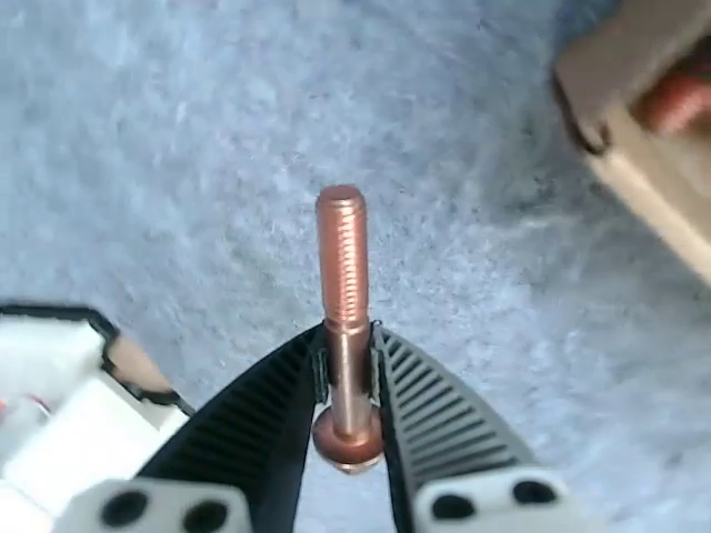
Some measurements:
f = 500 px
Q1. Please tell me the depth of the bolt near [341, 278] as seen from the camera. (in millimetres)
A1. 104 mm.

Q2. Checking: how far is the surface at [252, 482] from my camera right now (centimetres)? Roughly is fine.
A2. 8 cm.

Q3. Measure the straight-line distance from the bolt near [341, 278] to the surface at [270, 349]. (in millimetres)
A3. 104 mm.

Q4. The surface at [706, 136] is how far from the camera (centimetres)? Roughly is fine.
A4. 12 cm.

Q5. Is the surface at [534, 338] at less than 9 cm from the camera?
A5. No.

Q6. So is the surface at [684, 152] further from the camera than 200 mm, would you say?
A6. No.

